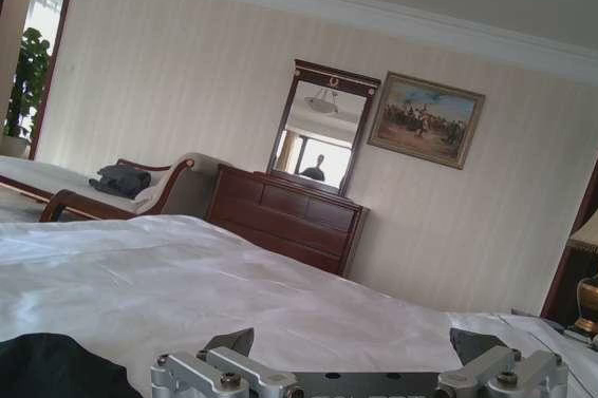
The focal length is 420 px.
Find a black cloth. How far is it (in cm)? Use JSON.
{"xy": [125, 181], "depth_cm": 325.0}
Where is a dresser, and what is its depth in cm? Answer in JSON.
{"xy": [309, 225], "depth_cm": 307.1}
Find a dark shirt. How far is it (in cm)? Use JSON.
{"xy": [313, 172], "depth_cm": 351.5}
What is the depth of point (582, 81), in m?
3.13
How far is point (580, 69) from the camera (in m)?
3.13
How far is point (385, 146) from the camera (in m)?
3.42
